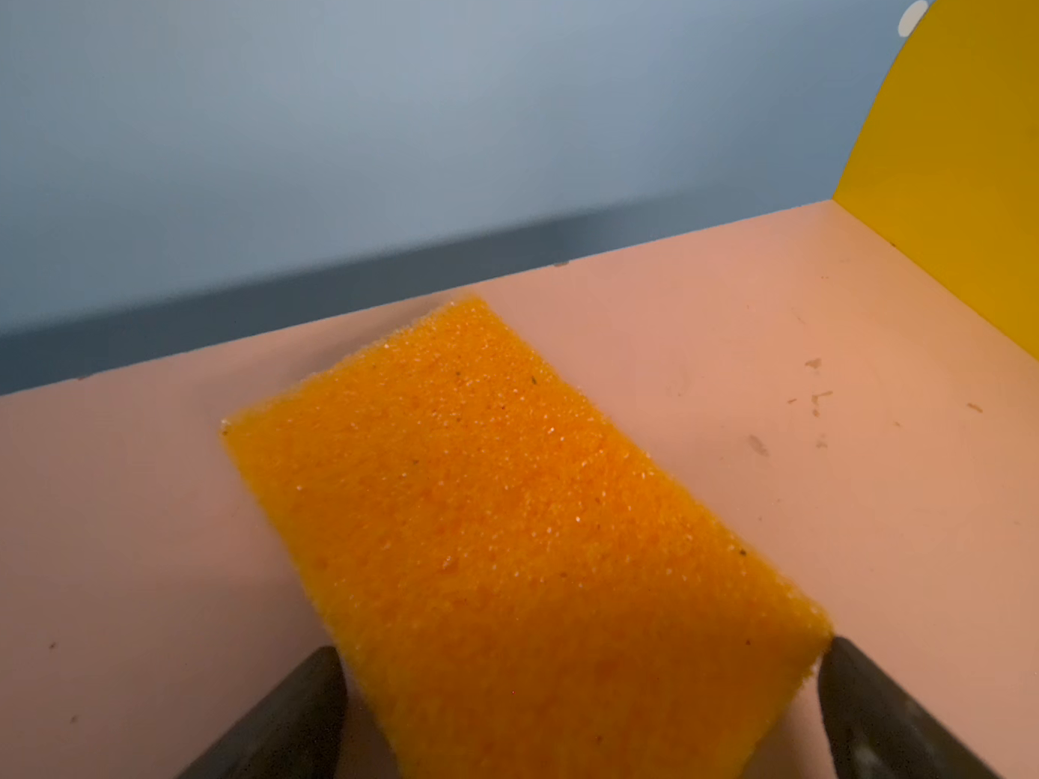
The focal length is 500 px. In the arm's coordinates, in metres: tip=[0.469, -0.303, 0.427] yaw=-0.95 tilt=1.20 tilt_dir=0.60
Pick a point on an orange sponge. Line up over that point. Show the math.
Orange sponge: pixel (565, 631)
Where the gripper would land: (572, 670)
Error right in the image ≈ -0.002 m
Error up in the image ≈ 0.006 m
Image right, in the arm's axes = (cos(yaw), sin(yaw)) = (cos(-0.95), sin(-0.95)) = (0.582, -0.813)
Image up, in the arm's axes = (-sin(yaw), cos(yaw)) = (0.813, 0.582)
Move = error right · image right + error up · image up = -0.002 · (0.582, -0.813) + 0.006 · (0.813, 0.582) = (0.004, 0.005) m
Goal = tip + move = (0.469, -0.303) + (0.004, 0.005) = (0.473, -0.298) m
Length of the move = √(0.004² + 0.005²) = 0.006 m
Lined up before moving (within 0.02 m)? 0.006 < 0.02, so yes
